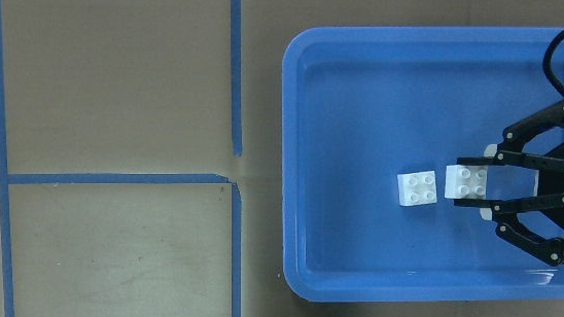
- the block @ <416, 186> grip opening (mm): 37
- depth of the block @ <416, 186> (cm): 47.9
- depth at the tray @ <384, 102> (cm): 49.0
